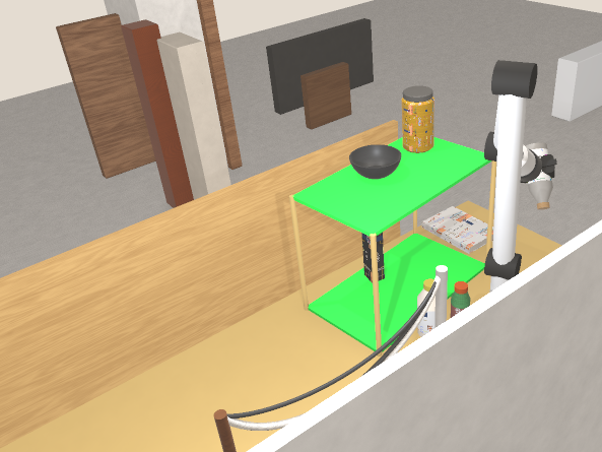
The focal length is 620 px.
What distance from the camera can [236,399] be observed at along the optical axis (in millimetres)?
1335

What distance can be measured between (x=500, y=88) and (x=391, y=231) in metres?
1.238

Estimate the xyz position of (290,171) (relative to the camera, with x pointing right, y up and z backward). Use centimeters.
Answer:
(-3.0, 16.5, -188.4)

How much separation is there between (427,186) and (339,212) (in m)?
0.214

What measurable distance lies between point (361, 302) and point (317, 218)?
1.761 ft

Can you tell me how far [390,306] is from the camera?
1.518 meters

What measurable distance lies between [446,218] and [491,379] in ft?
3.080

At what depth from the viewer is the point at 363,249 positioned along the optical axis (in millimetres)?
1582

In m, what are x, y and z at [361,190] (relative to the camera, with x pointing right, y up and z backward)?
(0.135, 0.079, -1.373)

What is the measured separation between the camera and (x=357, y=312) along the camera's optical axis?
151.3cm

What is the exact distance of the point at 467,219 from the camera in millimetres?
1780

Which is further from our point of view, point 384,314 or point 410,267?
point 410,267

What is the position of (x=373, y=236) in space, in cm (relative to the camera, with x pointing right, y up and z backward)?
(14.2, -2.0, -121.7)

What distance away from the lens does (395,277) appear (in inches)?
63.41

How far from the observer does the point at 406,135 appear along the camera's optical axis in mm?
1483

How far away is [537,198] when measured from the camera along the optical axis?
1.492 meters

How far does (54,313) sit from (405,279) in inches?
35.37

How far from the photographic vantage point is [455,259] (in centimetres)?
164.8

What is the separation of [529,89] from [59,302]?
4.035ft
